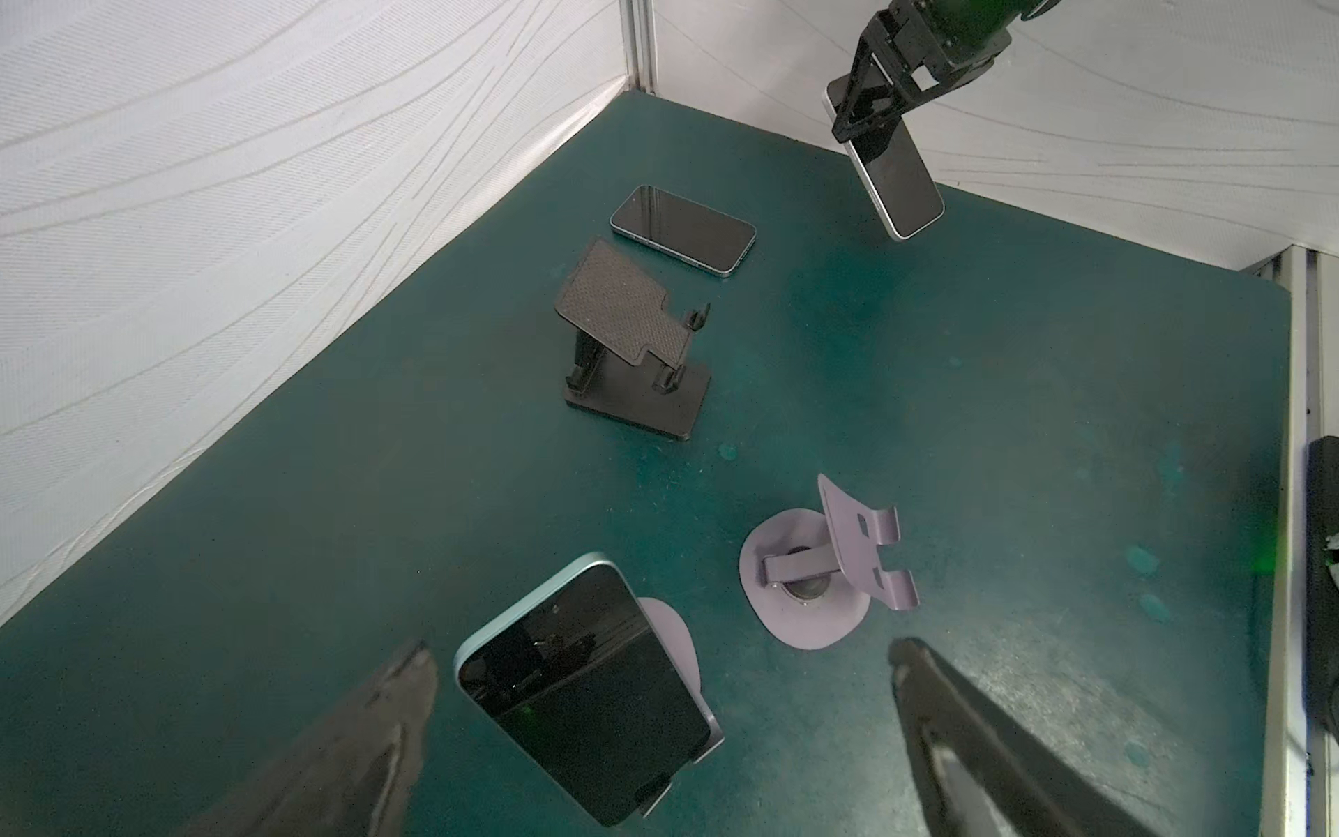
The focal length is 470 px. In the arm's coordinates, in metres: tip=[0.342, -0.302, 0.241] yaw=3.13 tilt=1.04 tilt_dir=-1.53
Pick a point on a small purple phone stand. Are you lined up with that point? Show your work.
Small purple phone stand: pixel (811, 570)
Spot straight below the gripper: (682, 703)
Offset right in the picture ≈ 0.083 m
Offset up in the picture ≈ 0.068 m
Picture right, in the arm's axes = (cos(yaw), sin(yaw)) = (cos(3.13), sin(3.13)) = (-1.000, 0.012)
Picture up, in the arm's axes = (-sin(yaw), cos(yaw)) = (-0.012, -1.000)
Move = offset right · picture right + offset up · picture up = 0.083 · (-1.000, 0.012) + 0.068 · (-0.012, -1.000) = (-0.084, -0.067) m
Target = tip + move = (0.342, -0.302) + (-0.084, -0.067) = (0.258, -0.369) m
Distance to move = √((-0.084)² + (-0.067)²) = 0.107 m
Lined up (within 0.02 m)? 0.107 ≥ 0.02, so no
